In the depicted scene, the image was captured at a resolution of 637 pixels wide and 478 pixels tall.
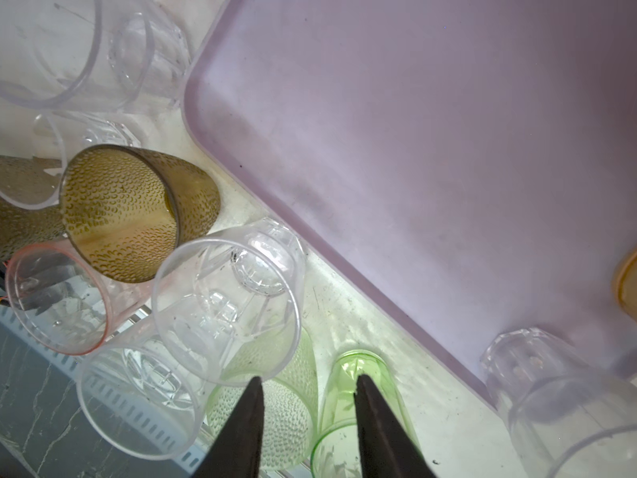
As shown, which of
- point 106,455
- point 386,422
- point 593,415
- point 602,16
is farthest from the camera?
point 106,455

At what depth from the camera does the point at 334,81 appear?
7.25 inches

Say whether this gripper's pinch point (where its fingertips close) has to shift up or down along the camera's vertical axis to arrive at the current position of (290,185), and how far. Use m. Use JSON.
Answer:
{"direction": "up", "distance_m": 0.089}

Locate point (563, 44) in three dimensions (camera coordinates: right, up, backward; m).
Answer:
(0.148, 0.110, -0.170)

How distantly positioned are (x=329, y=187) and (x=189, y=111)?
0.379 feet

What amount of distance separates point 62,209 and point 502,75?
278 millimetres

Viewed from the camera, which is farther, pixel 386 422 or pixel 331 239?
pixel 331 239

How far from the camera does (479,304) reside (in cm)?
21.7

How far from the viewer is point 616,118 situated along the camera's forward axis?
0.584 ft

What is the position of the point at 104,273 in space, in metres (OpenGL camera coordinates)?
(-0.127, -0.019, -0.153)

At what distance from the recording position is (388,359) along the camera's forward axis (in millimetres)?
240

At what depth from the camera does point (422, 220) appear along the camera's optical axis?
0.20 metres

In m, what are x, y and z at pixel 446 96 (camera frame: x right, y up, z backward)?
(0.084, 0.089, -0.182)

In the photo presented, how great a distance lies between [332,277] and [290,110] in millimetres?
125

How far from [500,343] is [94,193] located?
1.013ft

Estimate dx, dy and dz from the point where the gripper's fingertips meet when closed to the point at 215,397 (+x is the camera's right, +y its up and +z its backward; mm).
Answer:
(-61, -46, -76)

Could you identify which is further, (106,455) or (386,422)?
(106,455)

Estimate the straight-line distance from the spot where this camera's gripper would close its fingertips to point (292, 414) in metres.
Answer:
0.09

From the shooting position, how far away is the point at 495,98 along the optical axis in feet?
0.59

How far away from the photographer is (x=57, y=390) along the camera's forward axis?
0.28m

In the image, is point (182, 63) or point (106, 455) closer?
point (182, 63)

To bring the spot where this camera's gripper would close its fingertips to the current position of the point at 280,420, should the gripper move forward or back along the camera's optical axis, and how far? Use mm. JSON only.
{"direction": "forward", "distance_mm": 78}

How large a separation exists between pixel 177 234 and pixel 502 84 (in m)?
0.22

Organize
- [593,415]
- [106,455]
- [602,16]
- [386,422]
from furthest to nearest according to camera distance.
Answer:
[106,455], [602,16], [593,415], [386,422]

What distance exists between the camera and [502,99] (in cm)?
18.0

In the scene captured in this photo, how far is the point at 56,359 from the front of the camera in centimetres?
27.3

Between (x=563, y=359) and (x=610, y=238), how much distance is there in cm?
8.6
